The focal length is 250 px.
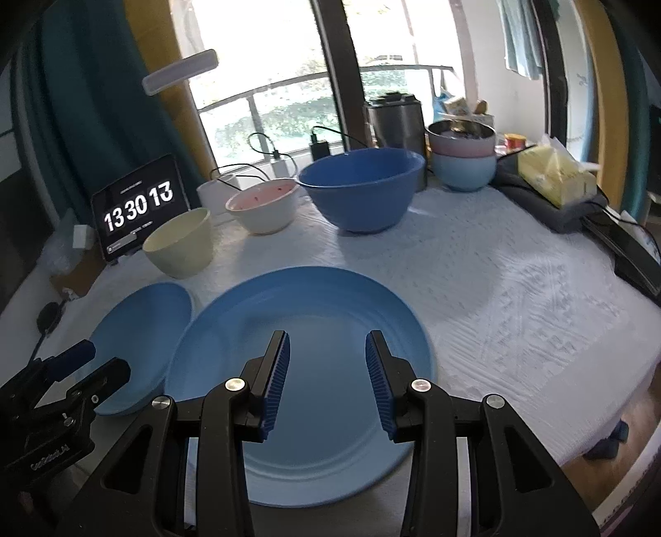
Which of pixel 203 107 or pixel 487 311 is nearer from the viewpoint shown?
pixel 487 311

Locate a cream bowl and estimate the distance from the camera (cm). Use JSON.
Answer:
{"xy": [180, 242], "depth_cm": 28.6}

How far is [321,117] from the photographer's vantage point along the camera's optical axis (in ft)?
5.825

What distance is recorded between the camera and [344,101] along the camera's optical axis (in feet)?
1.697

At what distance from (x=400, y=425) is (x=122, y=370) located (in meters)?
0.168

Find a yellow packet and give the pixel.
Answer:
(554,176)

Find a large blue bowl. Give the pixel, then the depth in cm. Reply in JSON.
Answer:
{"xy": [362, 188], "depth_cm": 24.4}

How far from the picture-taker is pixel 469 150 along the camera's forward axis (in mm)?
295

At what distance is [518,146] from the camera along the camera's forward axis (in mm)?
405

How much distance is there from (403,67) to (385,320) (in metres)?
2.274

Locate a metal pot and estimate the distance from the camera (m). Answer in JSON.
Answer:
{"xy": [395, 120], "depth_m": 0.320}

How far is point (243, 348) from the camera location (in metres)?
0.205

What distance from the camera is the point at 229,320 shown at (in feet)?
0.710

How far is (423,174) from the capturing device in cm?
37.5

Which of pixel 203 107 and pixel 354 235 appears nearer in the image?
pixel 354 235

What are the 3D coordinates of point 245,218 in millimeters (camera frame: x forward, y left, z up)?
(345, 117, 73)

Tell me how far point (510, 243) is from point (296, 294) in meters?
0.250

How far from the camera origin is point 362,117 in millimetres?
545

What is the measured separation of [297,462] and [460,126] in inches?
19.39

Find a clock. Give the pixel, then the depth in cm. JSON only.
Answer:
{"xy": [139, 207], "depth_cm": 43.9}

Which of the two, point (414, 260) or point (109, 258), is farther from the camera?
point (109, 258)

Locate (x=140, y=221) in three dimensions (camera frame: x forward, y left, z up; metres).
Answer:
(0.443, 0.410, 0.107)
